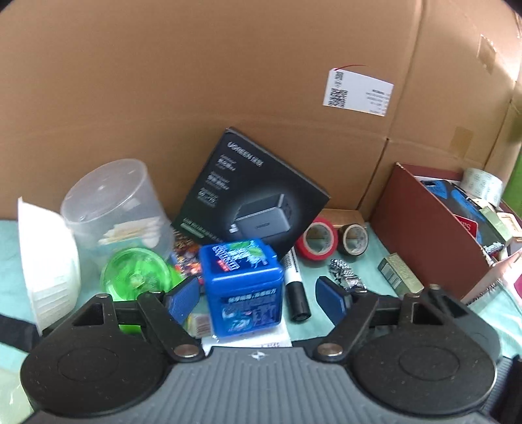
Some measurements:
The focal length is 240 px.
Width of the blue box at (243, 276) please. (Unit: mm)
52 mm.
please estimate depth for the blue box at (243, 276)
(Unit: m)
0.15 m.
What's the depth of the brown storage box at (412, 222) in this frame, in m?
0.25 m.
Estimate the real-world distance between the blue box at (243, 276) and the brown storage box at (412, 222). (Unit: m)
0.22 m.
